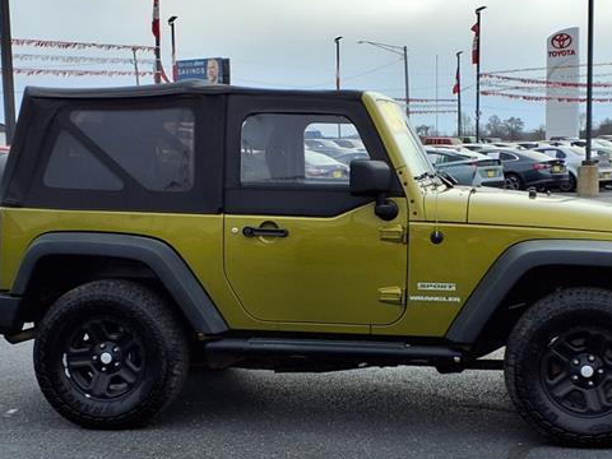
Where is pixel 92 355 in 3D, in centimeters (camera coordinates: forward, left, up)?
(487, 124, -73)

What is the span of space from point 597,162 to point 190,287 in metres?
24.8

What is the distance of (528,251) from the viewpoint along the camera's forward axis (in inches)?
167

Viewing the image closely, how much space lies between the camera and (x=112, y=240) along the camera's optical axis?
472cm

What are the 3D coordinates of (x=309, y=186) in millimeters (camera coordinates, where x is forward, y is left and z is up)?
(4574, -18, 235)

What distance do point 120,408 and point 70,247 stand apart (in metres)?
0.95

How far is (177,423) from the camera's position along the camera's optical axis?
4928 millimetres

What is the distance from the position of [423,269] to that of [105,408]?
6.53 feet

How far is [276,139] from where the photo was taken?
4683 mm

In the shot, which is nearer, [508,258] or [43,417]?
[508,258]

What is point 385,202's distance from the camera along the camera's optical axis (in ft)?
14.5

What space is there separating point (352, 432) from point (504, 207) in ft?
5.03

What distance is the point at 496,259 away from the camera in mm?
4334

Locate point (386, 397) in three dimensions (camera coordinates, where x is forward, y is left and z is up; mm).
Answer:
(5310, -521, -1078)

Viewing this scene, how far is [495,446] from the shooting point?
4405 mm

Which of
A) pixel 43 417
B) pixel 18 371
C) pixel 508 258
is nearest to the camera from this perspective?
pixel 508 258

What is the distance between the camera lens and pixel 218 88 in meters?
4.69

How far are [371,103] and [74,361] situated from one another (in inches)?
88.8

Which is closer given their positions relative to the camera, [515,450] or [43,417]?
[515,450]

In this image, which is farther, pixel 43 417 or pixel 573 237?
pixel 43 417

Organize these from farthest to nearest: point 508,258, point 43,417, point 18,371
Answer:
point 18,371, point 43,417, point 508,258

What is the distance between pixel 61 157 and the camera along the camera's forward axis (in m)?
4.91

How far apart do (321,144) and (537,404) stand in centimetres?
184
